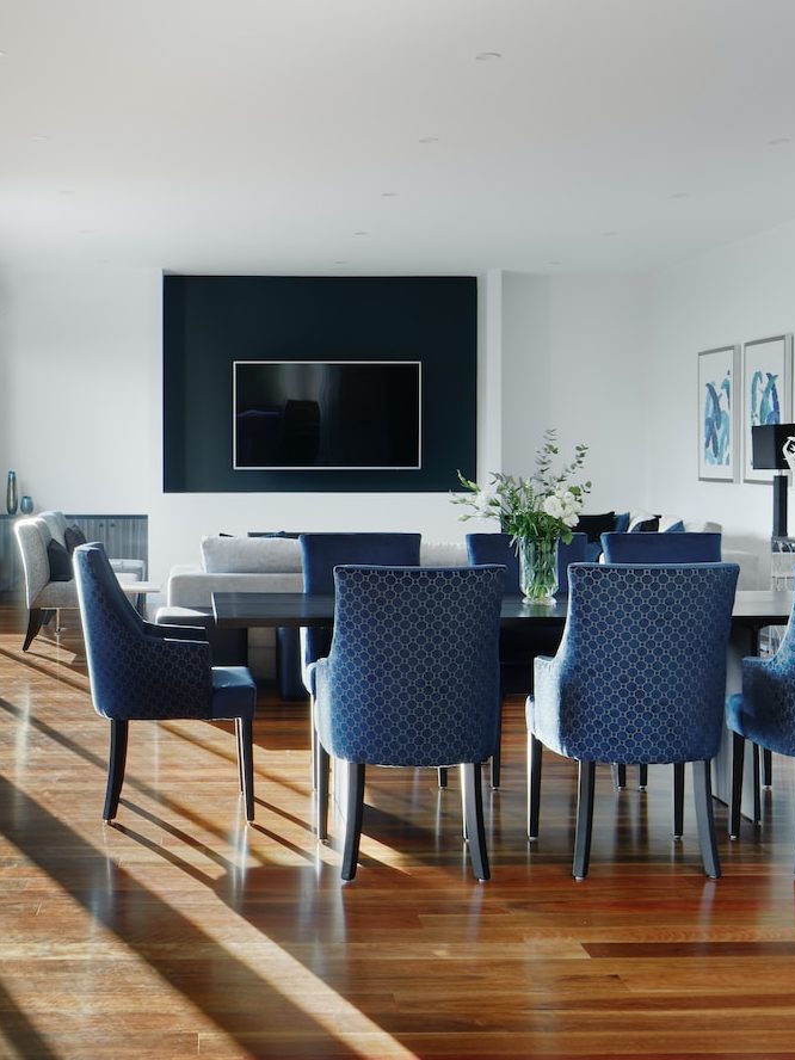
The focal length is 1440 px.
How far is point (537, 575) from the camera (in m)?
5.08
